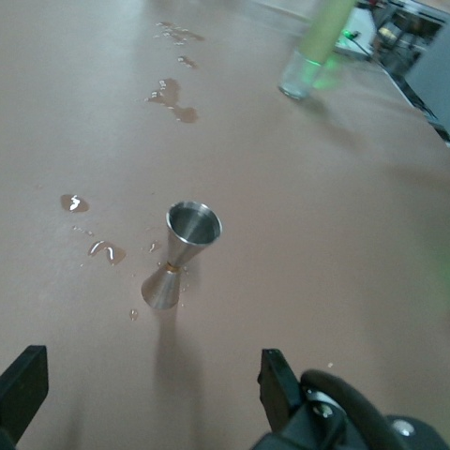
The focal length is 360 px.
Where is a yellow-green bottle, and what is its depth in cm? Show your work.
Position in the image: (310, 57)
Opposite edges: (303, 38), (330, 52)
Apparent span = sqrt((330 - 303)**2 + (52 - 38)**2) = 30 px
Actual span ~ 6.3 cm
Depth = focal length * actual span / apparent span = 360 * 6.3 / 30 = 75.6 cm
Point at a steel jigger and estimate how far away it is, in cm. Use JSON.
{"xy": [182, 254], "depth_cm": 31.9}
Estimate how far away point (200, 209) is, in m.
0.32
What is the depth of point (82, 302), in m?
0.36
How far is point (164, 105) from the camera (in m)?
0.64
